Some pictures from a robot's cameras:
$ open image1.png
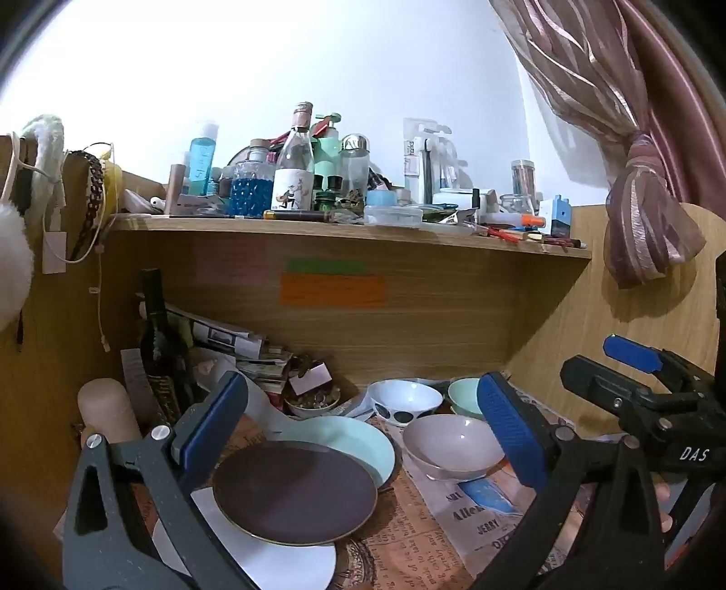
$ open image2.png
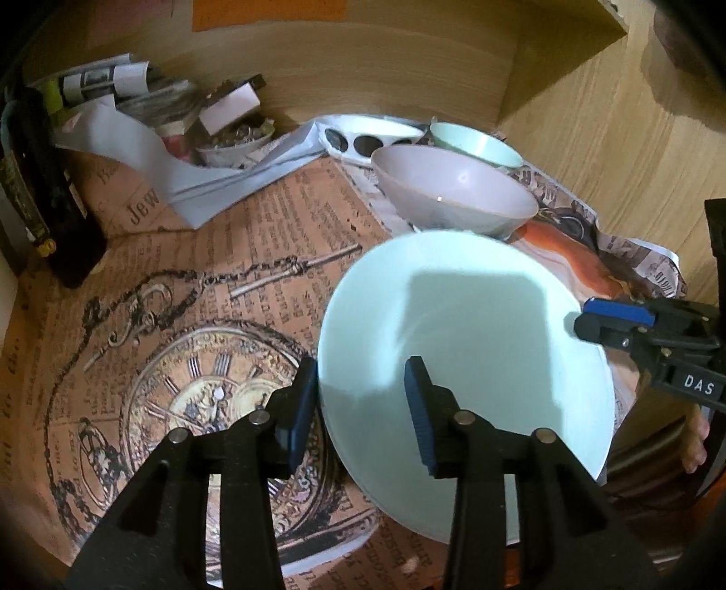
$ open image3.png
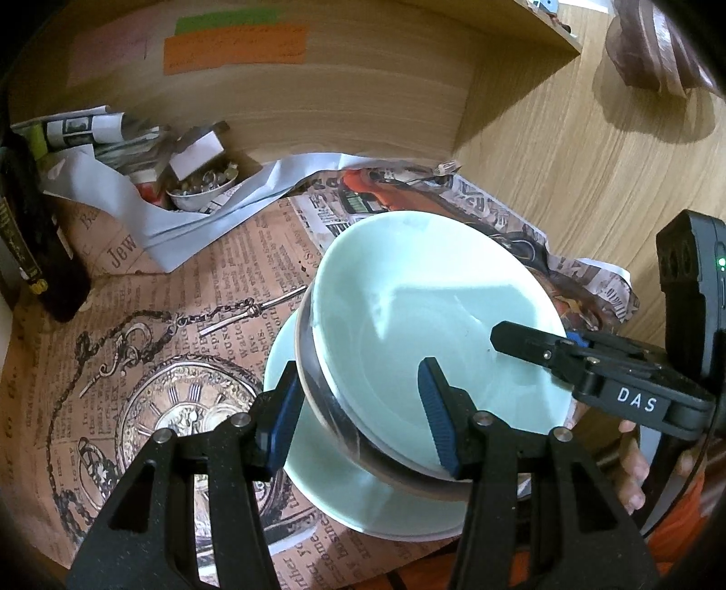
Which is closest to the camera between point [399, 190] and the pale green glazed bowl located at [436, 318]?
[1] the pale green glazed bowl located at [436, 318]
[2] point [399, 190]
[1] the pale green glazed bowl located at [436, 318]
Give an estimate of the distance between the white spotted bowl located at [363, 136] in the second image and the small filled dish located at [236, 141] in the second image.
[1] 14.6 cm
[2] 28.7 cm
[1] 14.6 cm
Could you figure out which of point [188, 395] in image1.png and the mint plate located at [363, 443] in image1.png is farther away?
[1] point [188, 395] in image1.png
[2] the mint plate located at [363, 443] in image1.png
[2] the mint plate located at [363, 443] in image1.png
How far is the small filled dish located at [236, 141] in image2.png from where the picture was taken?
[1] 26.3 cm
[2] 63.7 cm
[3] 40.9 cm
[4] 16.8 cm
[1] 26.3 cm
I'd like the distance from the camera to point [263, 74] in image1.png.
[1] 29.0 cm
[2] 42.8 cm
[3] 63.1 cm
[2] 42.8 cm
